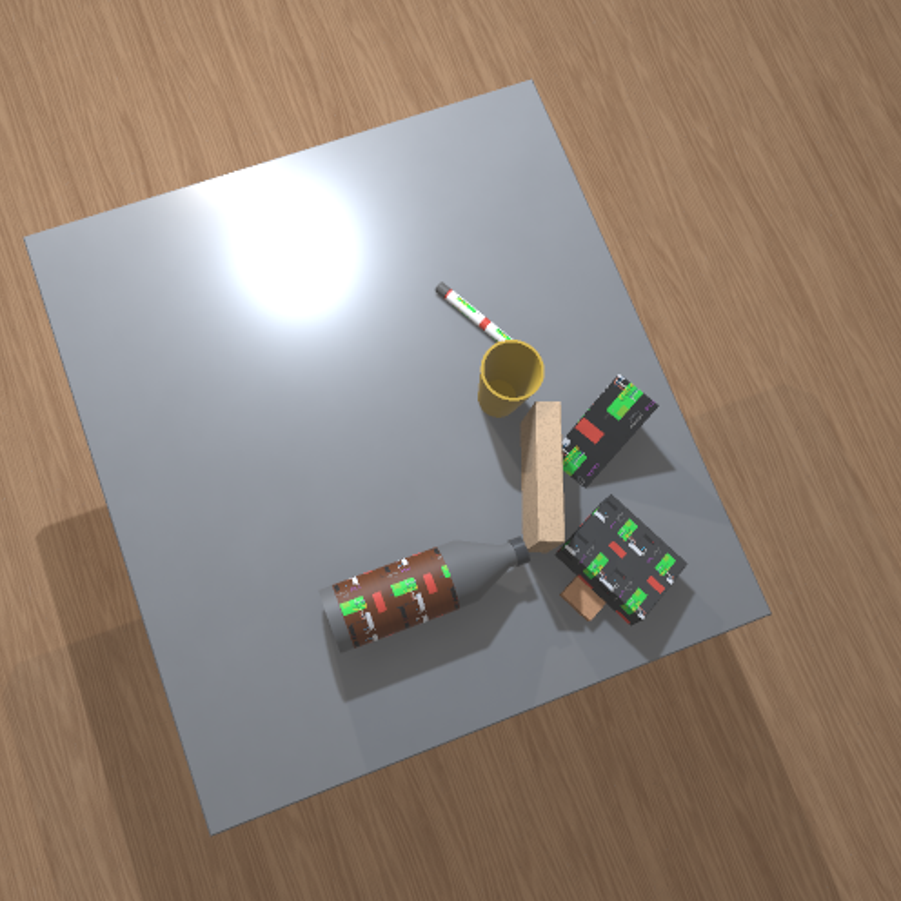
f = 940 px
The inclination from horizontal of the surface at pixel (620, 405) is 37 deg.
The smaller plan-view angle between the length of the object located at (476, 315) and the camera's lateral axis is 40 deg.
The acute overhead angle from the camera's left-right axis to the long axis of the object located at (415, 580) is 21 deg.
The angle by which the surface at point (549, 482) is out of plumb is 90 deg.
